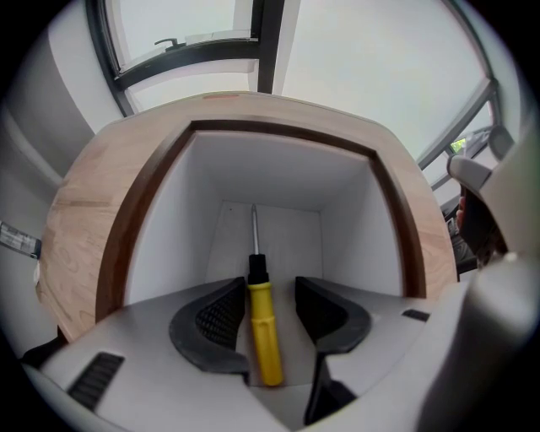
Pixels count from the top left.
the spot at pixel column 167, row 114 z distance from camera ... 0.24 m
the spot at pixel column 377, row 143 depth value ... 0.27 m
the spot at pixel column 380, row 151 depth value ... 0.06 m
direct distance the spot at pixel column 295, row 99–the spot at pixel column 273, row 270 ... 0.47 m
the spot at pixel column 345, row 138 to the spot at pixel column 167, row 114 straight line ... 0.45 m
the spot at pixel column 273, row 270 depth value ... 0.11 m
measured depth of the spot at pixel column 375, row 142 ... 0.27 m
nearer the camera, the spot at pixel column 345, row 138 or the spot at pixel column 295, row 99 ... the spot at pixel column 345, row 138
